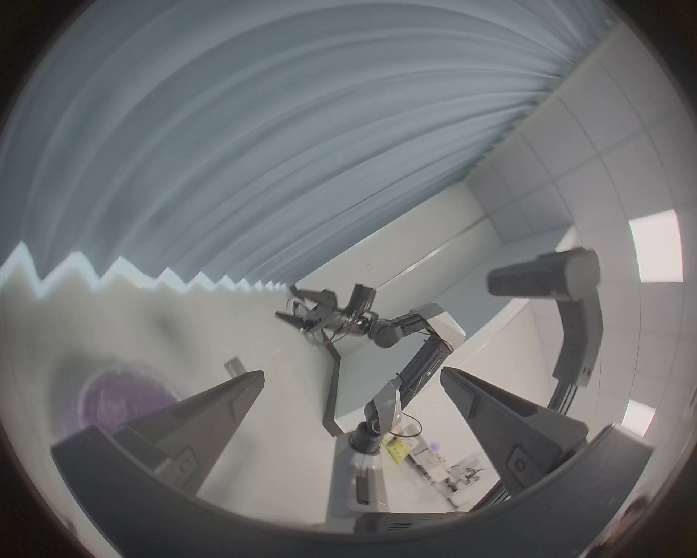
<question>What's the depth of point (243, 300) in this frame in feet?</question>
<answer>3.8 ft</answer>
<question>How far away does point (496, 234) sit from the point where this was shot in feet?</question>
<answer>6.9 ft</answer>
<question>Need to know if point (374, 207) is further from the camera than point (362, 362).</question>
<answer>no</answer>
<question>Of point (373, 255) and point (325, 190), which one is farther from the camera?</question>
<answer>point (373, 255)</answer>
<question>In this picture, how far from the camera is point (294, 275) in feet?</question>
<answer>6.1 ft</answer>
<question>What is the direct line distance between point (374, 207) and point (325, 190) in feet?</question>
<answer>2.0 ft</answer>
